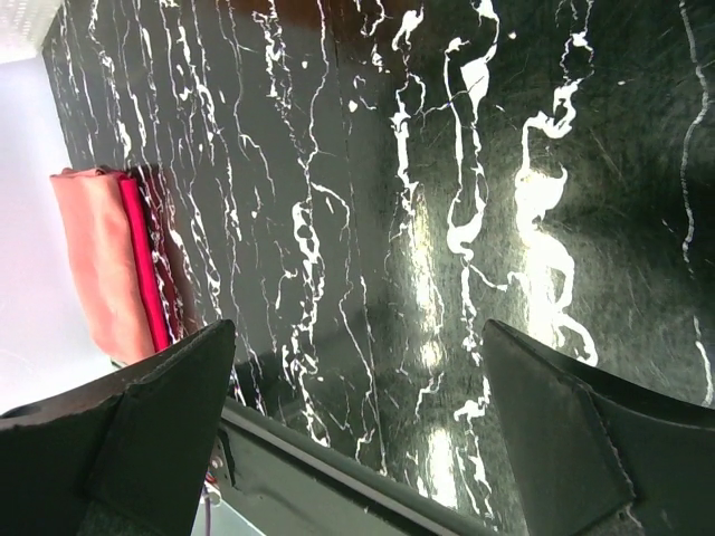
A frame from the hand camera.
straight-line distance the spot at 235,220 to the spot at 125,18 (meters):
0.24
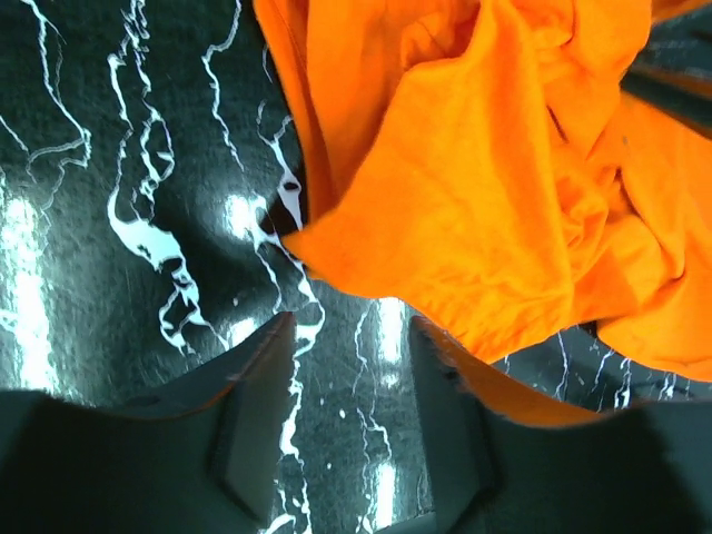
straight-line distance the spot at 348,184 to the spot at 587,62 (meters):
0.16
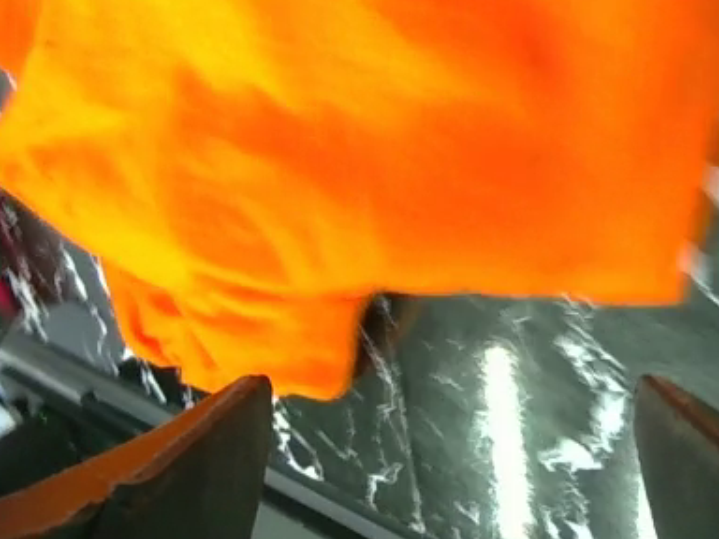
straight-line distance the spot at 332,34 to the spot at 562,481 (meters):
0.16
